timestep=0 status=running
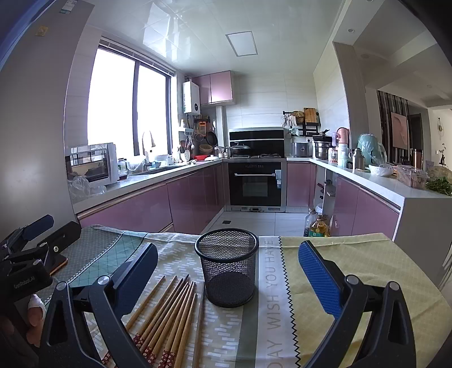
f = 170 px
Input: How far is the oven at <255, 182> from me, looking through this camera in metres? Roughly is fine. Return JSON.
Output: {"estimate_m": 2.4}
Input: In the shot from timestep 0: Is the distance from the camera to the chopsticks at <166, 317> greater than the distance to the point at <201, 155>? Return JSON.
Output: {"estimate": false}
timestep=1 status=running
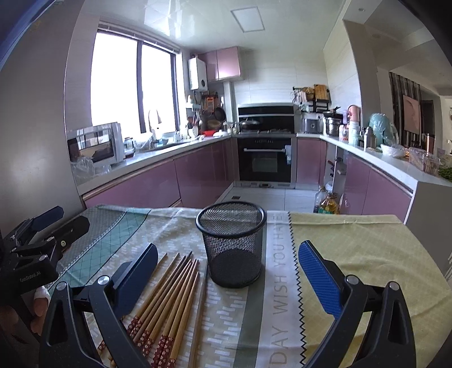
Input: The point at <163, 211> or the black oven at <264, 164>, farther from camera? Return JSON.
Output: {"estimate": "black oven at <264, 164>"}
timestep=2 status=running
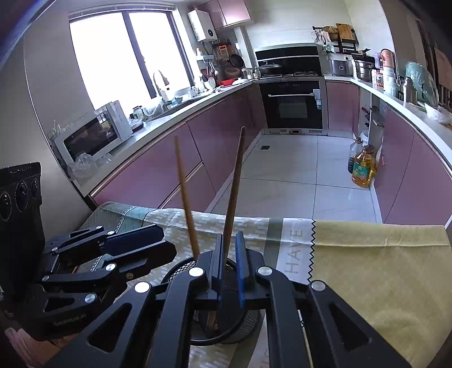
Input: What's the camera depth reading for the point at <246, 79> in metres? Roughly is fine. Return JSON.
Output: {"estimate_m": 1.9}
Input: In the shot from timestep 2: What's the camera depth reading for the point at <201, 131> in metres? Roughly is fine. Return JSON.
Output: {"estimate_m": 1.2}
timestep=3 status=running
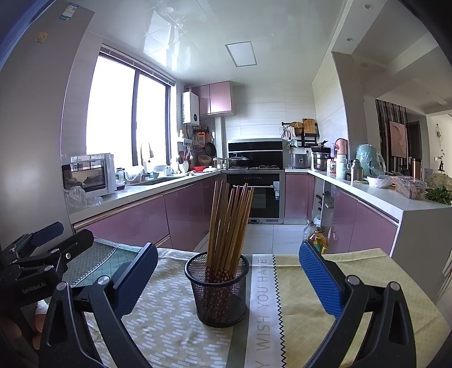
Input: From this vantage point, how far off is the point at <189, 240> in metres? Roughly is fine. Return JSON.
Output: {"estimate_m": 1.6}
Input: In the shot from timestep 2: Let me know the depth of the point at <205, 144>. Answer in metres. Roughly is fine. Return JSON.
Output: {"estimate_m": 1.2}
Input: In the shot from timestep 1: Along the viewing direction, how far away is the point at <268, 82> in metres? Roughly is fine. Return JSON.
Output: {"estimate_m": 2.3}
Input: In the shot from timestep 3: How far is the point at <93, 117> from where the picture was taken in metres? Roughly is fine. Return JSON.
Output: {"estimate_m": 1.1}
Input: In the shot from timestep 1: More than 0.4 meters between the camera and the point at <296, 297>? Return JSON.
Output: {"estimate": false}
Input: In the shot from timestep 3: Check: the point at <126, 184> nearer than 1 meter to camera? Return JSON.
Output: {"estimate": false}
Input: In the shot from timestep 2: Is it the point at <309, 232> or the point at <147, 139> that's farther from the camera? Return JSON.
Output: {"estimate": "point at <147, 139>"}
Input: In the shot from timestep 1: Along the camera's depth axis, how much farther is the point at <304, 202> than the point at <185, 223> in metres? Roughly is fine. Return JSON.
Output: {"estimate_m": 1.6}
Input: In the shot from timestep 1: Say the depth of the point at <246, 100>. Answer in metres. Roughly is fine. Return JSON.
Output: {"estimate_m": 2.5}
